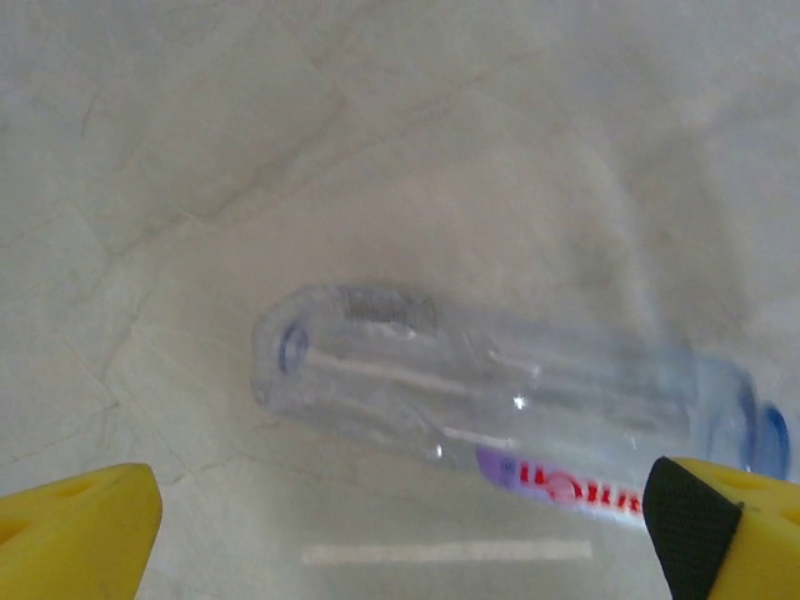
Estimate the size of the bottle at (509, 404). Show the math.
Real size ≈ 21.3 cm
Edges: (254, 350), (788, 464)
Apparent size = sqrt((788 - 254)^2 + (464 - 350)^2) = 546 px
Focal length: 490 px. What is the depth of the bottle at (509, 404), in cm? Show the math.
Depth = focal length * real size / apparent size = 490 * 21.3 / 546 = 19.1 cm
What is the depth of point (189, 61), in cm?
23.4
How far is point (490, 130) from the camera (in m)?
0.189
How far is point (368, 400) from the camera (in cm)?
21.6
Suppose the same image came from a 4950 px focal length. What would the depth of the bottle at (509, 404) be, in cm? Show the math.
Depth = focal length * real size / apparent size = 4950 * 21.3 / 546 = 193.1 cm
